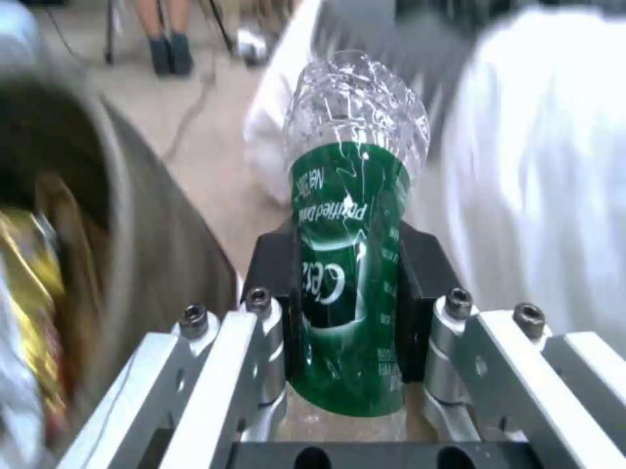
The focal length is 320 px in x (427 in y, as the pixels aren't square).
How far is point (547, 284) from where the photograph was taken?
0.981ft

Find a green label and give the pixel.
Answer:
(352, 260)

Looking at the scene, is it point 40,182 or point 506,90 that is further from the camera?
point 506,90

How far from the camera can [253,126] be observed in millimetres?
910

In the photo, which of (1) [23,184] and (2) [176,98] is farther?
(2) [176,98]

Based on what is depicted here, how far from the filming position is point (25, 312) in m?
0.257

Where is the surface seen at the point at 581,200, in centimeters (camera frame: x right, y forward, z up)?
(23.3, 27.4, 2.1)

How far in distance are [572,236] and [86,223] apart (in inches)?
17.28

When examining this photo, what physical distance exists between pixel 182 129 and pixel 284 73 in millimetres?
703

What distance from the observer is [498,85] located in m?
0.344

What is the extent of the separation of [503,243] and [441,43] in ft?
0.699

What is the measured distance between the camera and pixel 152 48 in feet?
5.093

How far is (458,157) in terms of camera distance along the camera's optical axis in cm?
38.7

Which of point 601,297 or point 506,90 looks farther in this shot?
point 506,90

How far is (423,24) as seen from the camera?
1.469ft

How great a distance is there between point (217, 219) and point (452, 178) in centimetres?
77.9

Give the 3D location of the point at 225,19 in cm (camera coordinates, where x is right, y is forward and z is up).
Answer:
(-56.0, 198.5, 101.2)

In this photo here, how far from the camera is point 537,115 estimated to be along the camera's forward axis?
1.010 ft
